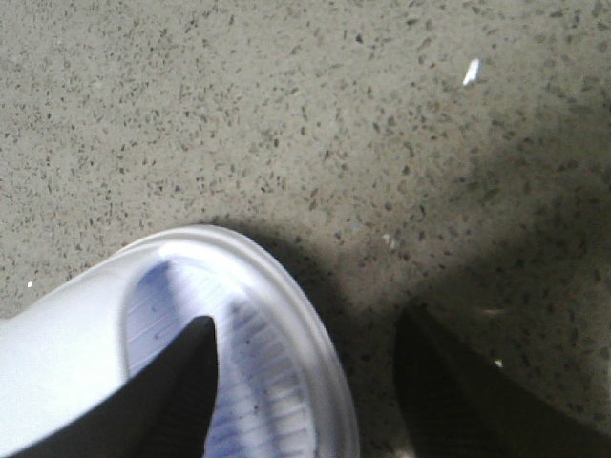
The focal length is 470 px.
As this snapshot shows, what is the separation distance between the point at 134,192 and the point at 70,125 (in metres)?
0.054

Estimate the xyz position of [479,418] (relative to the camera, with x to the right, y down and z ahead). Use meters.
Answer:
(0.025, 0.029, 0.069)

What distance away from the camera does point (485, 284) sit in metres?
0.121

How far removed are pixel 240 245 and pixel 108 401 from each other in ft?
0.195

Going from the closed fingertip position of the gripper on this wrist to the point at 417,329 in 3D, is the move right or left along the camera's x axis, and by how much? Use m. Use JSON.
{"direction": "right", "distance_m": 0.023}

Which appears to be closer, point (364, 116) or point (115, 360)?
point (115, 360)

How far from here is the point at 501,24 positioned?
129 mm

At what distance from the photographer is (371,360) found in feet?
0.430

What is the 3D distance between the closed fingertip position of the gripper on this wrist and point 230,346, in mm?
29

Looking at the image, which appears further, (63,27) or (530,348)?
(63,27)

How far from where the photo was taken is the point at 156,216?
0.582ft

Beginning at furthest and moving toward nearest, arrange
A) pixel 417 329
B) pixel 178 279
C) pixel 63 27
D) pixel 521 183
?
1. pixel 63 27
2. pixel 178 279
3. pixel 521 183
4. pixel 417 329

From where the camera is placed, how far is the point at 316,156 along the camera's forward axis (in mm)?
150

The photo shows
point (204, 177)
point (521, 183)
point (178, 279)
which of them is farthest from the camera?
point (204, 177)

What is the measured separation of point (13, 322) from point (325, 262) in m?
0.096

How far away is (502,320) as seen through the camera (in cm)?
11.8

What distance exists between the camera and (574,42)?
120 mm

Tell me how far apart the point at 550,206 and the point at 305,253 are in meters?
0.069

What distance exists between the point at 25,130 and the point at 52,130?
0.021 m

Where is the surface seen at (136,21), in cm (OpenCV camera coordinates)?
(-7.3, -8.4, 20.0)

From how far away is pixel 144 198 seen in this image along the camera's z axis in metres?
0.182

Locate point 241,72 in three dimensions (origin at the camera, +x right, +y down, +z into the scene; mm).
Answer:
(-25, -53, 170)

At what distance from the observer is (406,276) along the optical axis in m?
0.130

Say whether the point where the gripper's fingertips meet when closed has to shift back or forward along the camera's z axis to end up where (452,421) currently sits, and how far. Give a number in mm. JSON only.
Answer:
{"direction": "back", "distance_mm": 36}

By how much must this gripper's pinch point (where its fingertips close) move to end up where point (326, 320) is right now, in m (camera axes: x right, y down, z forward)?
(0.005, -0.002, 0.022)

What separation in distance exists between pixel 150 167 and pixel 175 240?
0.181 ft
